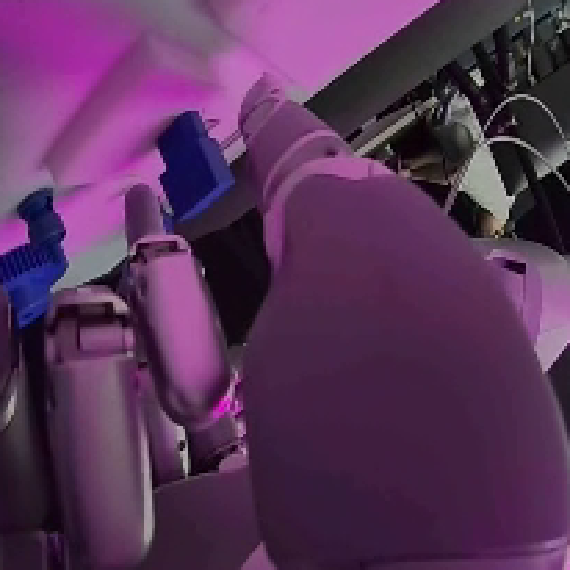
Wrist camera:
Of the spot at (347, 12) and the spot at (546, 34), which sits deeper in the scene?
the spot at (546, 34)
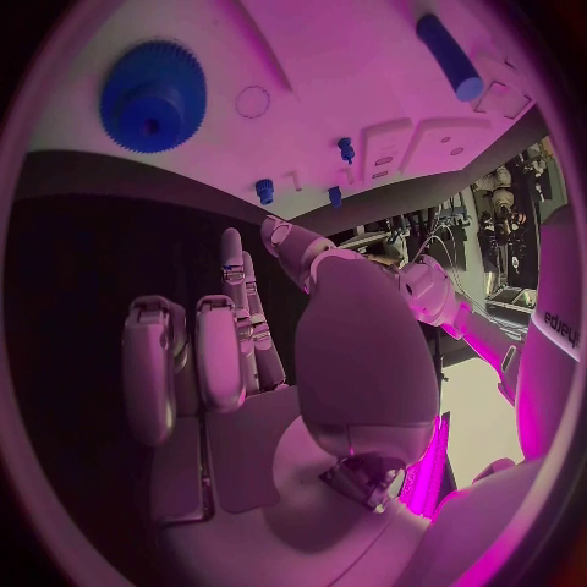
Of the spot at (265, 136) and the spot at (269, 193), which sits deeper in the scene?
the spot at (269, 193)
